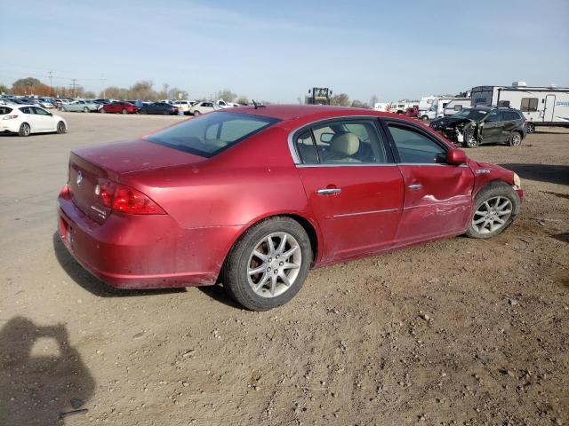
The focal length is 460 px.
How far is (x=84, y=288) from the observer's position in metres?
3.86

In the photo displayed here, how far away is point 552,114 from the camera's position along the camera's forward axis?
28375mm

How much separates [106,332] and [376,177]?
2.43 metres

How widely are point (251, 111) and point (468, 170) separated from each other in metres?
2.37

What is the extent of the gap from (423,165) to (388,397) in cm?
241

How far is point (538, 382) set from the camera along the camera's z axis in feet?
9.23

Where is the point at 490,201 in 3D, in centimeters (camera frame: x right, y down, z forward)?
(236, -14, 534)

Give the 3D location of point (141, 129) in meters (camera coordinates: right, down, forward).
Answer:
(-7.55, -4.45, 24.61)

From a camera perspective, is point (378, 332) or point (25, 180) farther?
point (25, 180)

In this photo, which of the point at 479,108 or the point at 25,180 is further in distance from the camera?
the point at 479,108

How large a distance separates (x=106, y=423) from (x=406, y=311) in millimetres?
2306

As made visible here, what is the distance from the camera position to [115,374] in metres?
2.78

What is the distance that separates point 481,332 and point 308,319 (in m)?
1.26

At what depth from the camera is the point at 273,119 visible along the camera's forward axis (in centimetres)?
383

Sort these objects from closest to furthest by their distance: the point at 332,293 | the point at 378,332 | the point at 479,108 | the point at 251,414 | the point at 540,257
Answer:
1. the point at 251,414
2. the point at 378,332
3. the point at 332,293
4. the point at 540,257
5. the point at 479,108

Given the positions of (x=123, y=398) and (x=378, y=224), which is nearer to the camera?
(x=123, y=398)

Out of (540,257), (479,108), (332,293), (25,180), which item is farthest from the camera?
(479,108)

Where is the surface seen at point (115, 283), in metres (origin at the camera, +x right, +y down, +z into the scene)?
(-1.14, 0.48, 3.13)

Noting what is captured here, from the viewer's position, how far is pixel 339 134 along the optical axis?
4016 millimetres

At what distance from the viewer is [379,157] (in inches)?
162

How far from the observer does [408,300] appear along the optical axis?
152 inches

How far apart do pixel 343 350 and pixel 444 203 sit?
85.2 inches

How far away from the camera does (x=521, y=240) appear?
5473 mm
